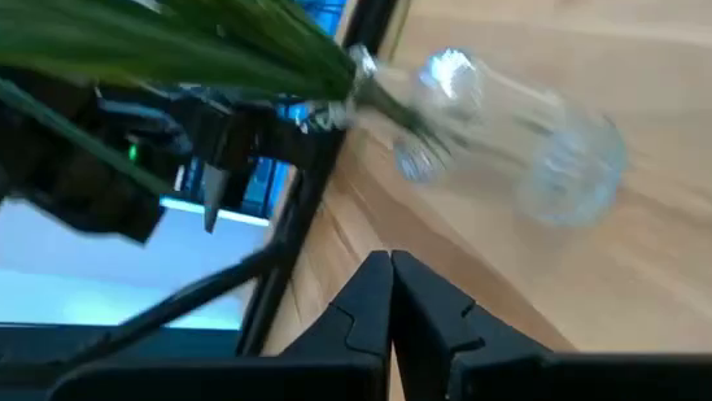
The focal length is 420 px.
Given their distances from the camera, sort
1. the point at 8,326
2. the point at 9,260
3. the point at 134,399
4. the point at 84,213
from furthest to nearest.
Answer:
the point at 9,260 > the point at 8,326 > the point at 84,213 > the point at 134,399

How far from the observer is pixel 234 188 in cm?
46.8

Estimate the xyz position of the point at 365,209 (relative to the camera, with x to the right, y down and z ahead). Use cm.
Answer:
(0.9, 0.9, 41.4)

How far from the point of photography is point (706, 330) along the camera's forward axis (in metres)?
0.148

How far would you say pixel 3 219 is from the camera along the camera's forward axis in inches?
113.24

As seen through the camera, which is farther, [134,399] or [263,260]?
[263,260]

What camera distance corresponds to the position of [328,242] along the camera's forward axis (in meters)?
0.477

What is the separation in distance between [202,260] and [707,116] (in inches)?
147.41

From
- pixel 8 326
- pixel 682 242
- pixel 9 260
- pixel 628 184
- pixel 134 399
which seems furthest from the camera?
pixel 9 260

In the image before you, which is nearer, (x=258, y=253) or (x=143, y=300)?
(x=258, y=253)

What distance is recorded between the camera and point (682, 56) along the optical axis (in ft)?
0.577

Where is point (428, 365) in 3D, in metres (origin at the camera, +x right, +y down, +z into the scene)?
(0.012, 0.028, 0.071)

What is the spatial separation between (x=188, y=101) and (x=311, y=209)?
0.194m

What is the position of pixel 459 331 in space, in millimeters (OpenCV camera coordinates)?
(16, 20, 65)

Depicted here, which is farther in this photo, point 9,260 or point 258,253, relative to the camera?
point 9,260

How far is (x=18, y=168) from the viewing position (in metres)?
0.193

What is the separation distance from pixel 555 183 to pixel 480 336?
0.565 feet

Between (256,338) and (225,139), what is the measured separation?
310 millimetres

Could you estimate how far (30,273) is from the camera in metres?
2.981

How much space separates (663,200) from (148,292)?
12.340 ft

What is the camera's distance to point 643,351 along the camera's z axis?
0.540ft

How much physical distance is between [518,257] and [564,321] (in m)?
0.043

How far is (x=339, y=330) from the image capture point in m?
0.065
